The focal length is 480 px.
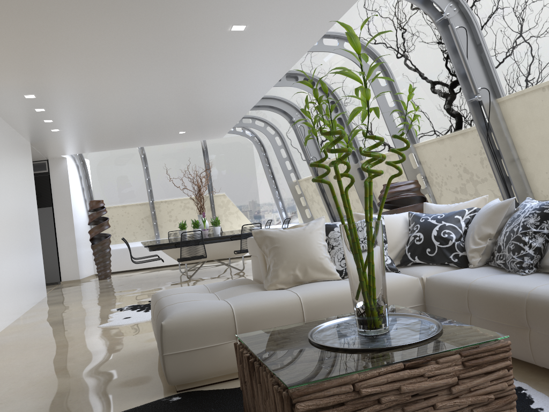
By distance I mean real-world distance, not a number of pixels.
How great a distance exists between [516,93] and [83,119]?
625 centimetres

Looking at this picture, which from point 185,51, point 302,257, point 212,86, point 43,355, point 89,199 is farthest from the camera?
point 89,199

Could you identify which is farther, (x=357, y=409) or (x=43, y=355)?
(x=43, y=355)

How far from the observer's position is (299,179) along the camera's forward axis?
10.7 metres

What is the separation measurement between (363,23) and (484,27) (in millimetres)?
2964

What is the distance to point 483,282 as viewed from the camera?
290cm

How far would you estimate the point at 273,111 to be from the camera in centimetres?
913

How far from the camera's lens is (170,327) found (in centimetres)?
289

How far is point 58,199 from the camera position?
1105 cm

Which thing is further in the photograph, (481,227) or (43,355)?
(43,355)

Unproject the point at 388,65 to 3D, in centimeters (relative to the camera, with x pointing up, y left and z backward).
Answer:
(185, -151, -627)

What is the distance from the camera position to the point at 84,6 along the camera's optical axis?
391cm

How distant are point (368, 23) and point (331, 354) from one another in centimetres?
484

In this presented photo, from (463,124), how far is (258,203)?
25.1 ft

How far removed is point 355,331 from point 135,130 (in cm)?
757

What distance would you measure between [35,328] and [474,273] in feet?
16.5

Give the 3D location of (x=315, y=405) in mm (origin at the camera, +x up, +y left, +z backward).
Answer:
(-701, -144, -1670)

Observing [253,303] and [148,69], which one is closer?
[253,303]

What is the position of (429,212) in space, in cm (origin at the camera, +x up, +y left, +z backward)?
(-5, -137, -420)

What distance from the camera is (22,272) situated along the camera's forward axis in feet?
23.7

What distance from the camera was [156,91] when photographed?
6.57m

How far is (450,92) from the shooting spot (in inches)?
215

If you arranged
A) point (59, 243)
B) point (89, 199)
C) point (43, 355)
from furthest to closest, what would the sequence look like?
point (89, 199), point (59, 243), point (43, 355)
